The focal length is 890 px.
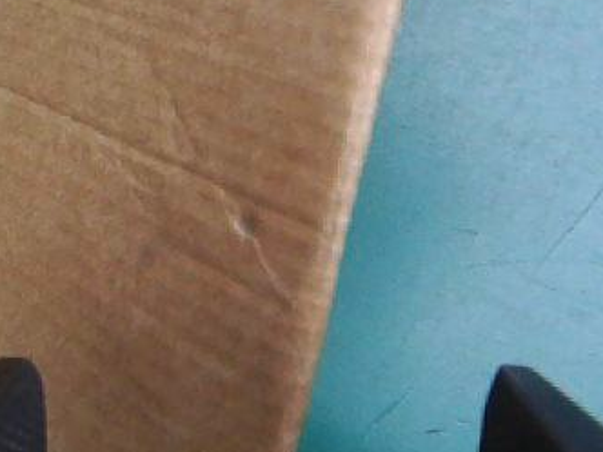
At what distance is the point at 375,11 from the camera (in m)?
0.12

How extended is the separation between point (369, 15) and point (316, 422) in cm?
15.1

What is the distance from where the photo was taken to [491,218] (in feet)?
0.79

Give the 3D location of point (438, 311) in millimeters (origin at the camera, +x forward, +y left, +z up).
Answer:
(244, -37, -23)

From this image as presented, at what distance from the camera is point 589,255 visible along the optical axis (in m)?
0.24

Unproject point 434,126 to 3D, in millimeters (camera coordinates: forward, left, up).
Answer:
(235, -35, 26)

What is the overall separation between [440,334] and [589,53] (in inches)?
3.25

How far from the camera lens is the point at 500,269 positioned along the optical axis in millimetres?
242

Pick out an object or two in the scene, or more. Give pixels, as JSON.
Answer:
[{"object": "brown box", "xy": [184, 140]}]

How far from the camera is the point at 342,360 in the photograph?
0.25 metres

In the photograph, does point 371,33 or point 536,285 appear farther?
point 536,285

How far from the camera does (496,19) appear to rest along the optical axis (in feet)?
0.76

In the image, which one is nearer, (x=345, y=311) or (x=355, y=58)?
(x=355, y=58)

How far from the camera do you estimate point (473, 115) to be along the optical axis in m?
0.23

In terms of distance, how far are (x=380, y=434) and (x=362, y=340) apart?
0.089ft

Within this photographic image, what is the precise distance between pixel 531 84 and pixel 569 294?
56 millimetres

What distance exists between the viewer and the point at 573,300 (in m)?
0.24

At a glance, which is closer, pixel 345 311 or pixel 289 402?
pixel 289 402
